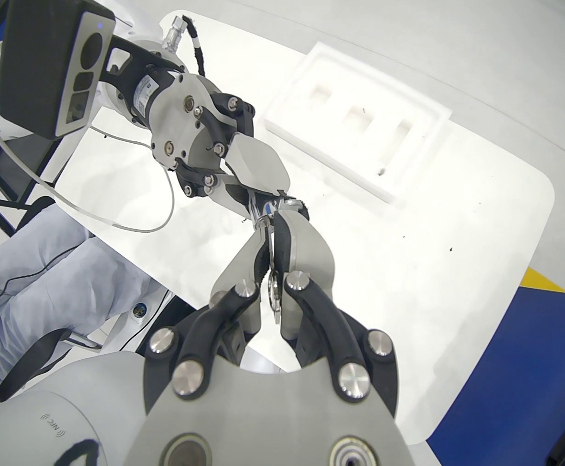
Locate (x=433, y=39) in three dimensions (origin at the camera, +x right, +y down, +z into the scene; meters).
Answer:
(0.799, -1.024, 1.071)

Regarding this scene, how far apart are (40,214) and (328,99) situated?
2.785ft

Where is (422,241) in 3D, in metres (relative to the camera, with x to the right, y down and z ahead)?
(0.265, 0.017, 0.422)

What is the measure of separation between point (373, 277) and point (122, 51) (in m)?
0.46

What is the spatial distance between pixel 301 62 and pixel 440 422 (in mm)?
746

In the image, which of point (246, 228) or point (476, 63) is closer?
point (246, 228)

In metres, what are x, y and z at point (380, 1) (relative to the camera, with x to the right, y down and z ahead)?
(0.557, -1.304, 1.125)

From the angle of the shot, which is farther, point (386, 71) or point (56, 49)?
point (386, 71)

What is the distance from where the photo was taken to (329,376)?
0.06 meters

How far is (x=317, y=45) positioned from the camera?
0.42 m

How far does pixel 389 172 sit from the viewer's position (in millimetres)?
404

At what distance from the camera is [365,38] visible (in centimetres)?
111.7

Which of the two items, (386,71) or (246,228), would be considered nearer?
(246,228)

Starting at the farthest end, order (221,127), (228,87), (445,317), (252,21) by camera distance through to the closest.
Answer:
1. (252,21)
2. (228,87)
3. (445,317)
4. (221,127)

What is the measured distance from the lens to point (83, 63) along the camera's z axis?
0.10 meters

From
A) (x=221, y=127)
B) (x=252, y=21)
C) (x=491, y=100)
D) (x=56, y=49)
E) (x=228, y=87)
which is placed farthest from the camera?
(x=252, y=21)

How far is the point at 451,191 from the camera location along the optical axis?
424mm

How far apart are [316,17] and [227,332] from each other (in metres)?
1.67

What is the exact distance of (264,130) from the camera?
1.546 ft

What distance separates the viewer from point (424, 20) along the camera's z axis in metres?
1.08

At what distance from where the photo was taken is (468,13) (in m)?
1.06

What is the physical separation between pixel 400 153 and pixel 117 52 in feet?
1.41

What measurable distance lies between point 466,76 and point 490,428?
1.44 m
